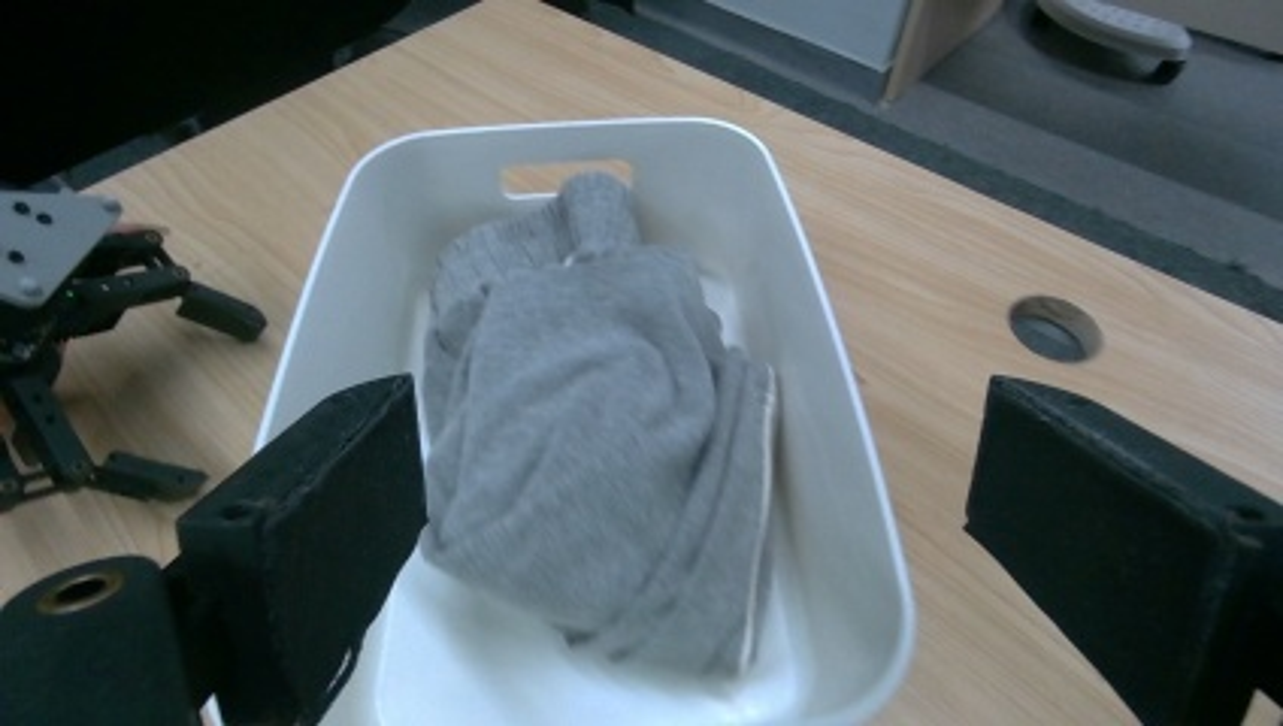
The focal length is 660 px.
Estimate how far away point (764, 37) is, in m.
1.637
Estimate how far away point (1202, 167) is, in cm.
137.1
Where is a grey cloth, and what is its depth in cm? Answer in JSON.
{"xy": [606, 440], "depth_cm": 25.4}
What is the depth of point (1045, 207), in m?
1.306
